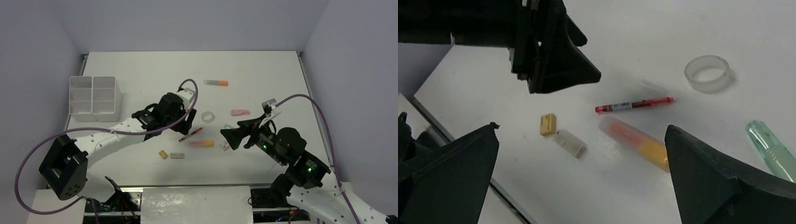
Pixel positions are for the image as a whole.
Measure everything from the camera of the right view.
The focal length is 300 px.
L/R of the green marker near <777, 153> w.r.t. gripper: right
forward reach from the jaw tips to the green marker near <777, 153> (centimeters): 7.2
